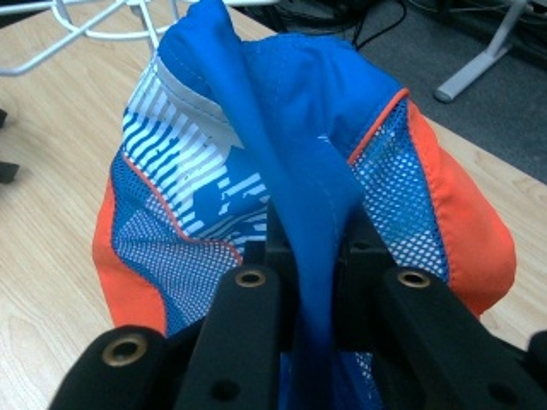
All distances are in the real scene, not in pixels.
**Question:** Straight-line distance, point 65,219 to point 125,91?
**Answer:** 19.6 cm.

**Question:** Which one is more in the foreground, point 40,96 or point 65,219?
**Answer:** Point 65,219.

**Question:** checking depth order, point 125,91 or point 363,50 nearer the camera?
**Answer:** Point 125,91.

**Question:** Estimate the camera's range to point 327,210.
**Answer:** 9.1 cm.

**Question:** please estimate depth for point 527,26
**Answer:** 170.9 cm.

